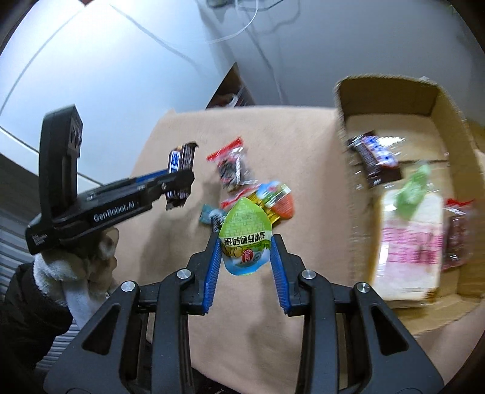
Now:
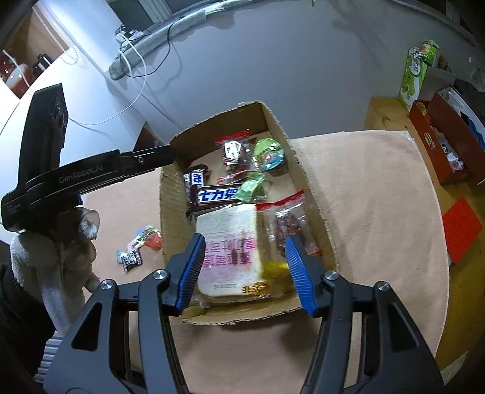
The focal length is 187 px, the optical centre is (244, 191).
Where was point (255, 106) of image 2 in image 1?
[434, 89]
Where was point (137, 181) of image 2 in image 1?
[251, 116]
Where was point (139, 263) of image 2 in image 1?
hidden
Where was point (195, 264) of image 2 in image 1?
on the gripper
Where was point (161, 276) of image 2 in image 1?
on the gripper
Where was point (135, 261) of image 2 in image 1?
hidden
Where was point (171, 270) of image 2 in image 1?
on the gripper
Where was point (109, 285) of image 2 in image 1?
on the gripper
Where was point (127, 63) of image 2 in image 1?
out of view
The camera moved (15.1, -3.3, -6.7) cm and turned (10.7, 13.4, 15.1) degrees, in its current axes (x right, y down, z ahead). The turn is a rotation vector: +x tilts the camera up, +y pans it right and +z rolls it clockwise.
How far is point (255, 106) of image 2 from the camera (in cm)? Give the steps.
In image 1: (434, 89)
Lens distortion: too large to triangulate
Estimated depth ≈ 25.0 cm
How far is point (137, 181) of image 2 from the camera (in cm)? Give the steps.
In image 1: (251, 116)
Lens distortion: too large to triangulate
Estimated depth ≈ 35.7 cm
